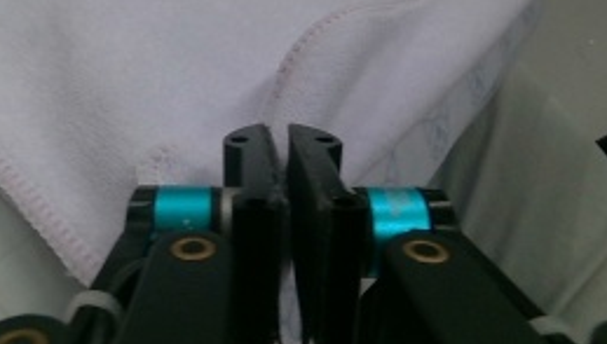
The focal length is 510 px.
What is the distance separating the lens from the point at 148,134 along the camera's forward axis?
123mm

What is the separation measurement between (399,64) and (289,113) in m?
0.061

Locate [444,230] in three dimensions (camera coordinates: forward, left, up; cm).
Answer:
(8.6, -2.2, -0.9)

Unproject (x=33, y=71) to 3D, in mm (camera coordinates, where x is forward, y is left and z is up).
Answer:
(124, 71, 26)

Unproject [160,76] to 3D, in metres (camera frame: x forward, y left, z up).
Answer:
(0.144, 0.042, 0.028)

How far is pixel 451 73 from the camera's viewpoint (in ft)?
0.603

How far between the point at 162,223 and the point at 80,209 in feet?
0.099

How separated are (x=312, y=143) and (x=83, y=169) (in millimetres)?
52

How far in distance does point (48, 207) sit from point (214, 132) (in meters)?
0.050

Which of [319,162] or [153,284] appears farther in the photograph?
[319,162]

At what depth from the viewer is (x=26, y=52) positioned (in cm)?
12.8

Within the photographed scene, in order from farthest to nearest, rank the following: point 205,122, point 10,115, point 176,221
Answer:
point 205,122 → point 10,115 → point 176,221

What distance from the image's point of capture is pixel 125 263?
7.3 centimetres

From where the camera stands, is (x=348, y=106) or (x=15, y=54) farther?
(x=348, y=106)

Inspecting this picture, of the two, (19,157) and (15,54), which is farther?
(15,54)

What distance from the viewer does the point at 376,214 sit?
0.084 meters

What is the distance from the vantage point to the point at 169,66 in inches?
5.93

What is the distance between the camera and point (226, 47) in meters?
0.166

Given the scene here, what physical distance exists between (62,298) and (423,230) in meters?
0.078

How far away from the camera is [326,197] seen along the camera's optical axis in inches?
3.25

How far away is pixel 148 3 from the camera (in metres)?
0.166

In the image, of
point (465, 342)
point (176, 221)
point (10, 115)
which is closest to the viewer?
point (465, 342)

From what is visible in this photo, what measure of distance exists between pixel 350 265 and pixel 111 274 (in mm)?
36
